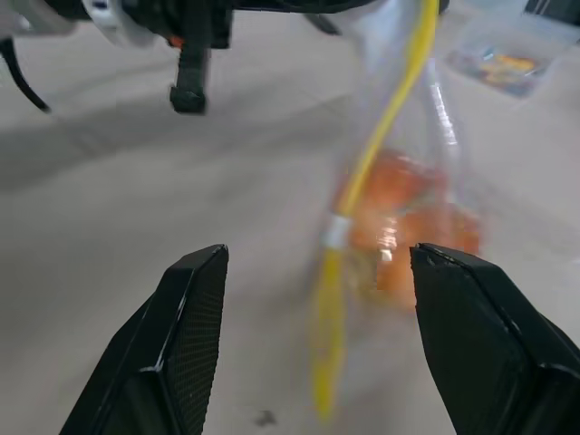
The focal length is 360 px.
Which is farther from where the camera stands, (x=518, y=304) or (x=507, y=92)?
(x=507, y=92)

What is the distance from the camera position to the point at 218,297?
0.091 meters

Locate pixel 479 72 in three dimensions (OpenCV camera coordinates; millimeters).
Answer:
(213, -160, 383)

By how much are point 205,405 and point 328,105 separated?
0.877 ft

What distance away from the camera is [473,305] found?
0.223 ft

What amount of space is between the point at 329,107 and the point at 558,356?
0.267 meters

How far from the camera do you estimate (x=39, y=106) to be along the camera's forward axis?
0.867ft

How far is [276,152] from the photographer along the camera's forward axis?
0.829 ft

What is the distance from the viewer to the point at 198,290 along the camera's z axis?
73 millimetres

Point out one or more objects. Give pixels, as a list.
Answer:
- orange snacks [405,216]

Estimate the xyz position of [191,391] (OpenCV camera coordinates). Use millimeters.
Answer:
(-18, 33, 67)

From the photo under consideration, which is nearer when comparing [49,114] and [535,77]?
[49,114]

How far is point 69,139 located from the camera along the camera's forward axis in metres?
0.246

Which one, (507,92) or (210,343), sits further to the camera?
(507,92)

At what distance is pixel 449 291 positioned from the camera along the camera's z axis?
0.077m

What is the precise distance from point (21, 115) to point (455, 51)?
0.440 meters

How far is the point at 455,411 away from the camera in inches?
2.86
